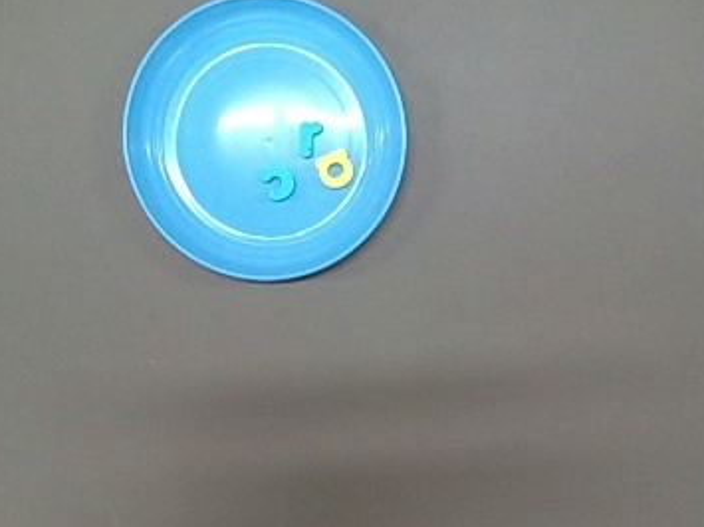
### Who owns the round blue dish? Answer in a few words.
Can't tell from the photo.

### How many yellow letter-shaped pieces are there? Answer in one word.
One

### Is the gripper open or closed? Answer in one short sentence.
The gripper isn't visible, so I can't tell.

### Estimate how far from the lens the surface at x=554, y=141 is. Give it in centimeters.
55.9 cm.

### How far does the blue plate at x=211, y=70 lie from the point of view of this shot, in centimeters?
55.2 cm.

